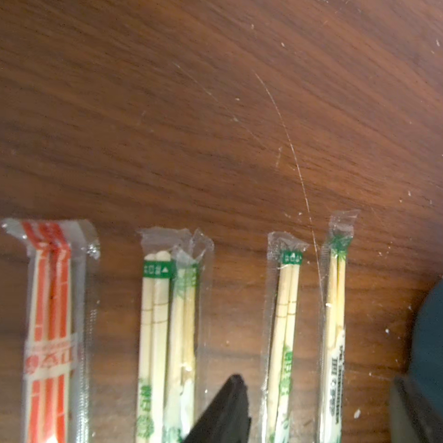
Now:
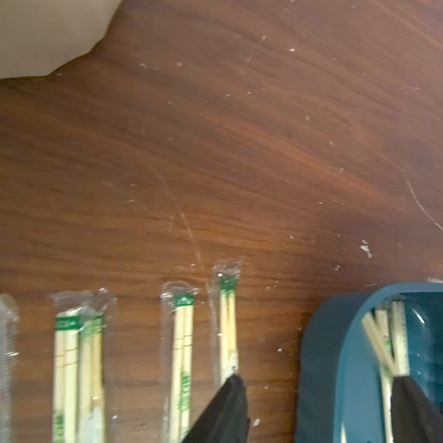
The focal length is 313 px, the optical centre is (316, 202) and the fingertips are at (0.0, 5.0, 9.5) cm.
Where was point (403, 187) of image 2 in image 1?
out of view
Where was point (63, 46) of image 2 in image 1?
out of view
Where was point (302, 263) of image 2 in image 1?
[418, 228]
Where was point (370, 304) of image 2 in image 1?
out of view
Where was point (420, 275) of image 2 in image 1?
out of view
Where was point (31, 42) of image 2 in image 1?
out of view
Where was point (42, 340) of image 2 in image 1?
[128, 287]
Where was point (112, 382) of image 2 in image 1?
[205, 349]
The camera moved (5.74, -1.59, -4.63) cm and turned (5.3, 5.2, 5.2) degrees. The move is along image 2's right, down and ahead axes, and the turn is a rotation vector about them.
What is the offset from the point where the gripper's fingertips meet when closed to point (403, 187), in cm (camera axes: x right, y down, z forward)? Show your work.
Same point in image 1: out of view, so can't triangulate
Estimated depth ≈ 31.2 cm
Right of the camera = (x − centre x) × depth / focal length = (403 − 316) × 31.2 / 313 = 8.7 cm
Down from the camera = (y − centre y) × depth / focal length = (187 − 202) × 31.2 / 313 = -1.5 cm
Offset = (right, down, depth) − fingertips = (8.7, -1.5, 31.2) − (0.0, 5.0, 9.5) = (8.7, -6.5, 21.7) cm
Between the fingers? no
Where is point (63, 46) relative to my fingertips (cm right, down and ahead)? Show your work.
Same point in image 1: out of view, so can't triangulate
Estimated depth ≈ 16.0 cm
Right of the camera ≈ -13.0 cm
Down from the camera ≈ -7.5 cm
Offset = (right, down, depth) − fingertips = (-13.0, -7.5, 16.0) − (0.0, 5.0, 9.5) = (-13.0, -12.5, 6.5) cm
Between the fingers? no
